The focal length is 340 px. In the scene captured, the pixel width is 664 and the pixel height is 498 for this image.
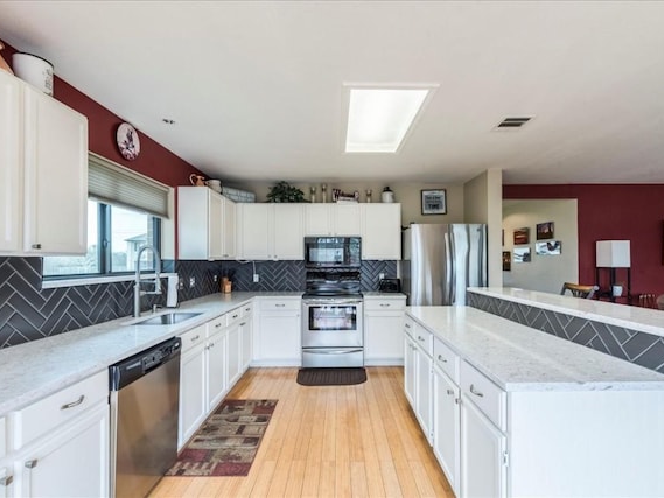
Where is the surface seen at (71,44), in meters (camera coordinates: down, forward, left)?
(-1.02, 1.72, 1.30)

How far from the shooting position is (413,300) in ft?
13.4

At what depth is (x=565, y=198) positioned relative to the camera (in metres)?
5.08

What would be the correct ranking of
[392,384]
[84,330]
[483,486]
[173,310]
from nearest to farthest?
[483,486] < [84,330] < [173,310] < [392,384]

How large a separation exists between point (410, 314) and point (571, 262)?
398cm

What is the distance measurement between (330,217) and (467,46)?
9.79 feet

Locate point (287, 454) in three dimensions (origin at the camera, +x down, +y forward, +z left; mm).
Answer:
(1444, 2378, 309)

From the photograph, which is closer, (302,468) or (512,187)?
(302,468)

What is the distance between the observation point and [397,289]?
4.67m

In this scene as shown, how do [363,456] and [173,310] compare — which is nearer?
[363,456]

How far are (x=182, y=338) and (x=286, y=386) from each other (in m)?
1.62

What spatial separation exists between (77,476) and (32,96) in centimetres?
166

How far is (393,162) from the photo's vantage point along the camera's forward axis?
3793 millimetres

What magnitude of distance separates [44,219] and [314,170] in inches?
113

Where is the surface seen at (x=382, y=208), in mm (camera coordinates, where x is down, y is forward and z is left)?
(-548, 4507, -678)

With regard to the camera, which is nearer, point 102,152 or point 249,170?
point 102,152

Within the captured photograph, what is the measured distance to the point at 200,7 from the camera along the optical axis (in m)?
1.45

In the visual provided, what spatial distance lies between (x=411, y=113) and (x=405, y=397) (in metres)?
2.56

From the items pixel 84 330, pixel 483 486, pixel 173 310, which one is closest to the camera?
pixel 483 486

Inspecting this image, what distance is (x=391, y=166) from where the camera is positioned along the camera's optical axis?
3.94 metres

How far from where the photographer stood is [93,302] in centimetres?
233

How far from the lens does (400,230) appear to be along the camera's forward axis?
457 centimetres

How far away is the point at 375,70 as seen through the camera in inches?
75.4
